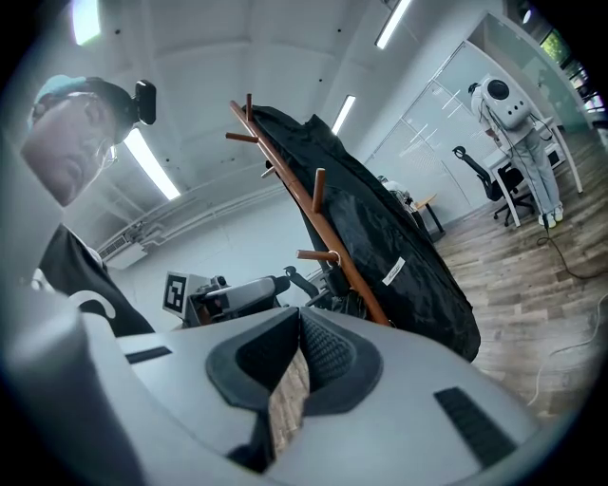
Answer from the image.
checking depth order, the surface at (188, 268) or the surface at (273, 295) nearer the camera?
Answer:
the surface at (273, 295)
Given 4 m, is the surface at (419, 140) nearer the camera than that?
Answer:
yes
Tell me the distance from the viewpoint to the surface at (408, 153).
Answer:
roughly 2.52 m
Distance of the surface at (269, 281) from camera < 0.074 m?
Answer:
no
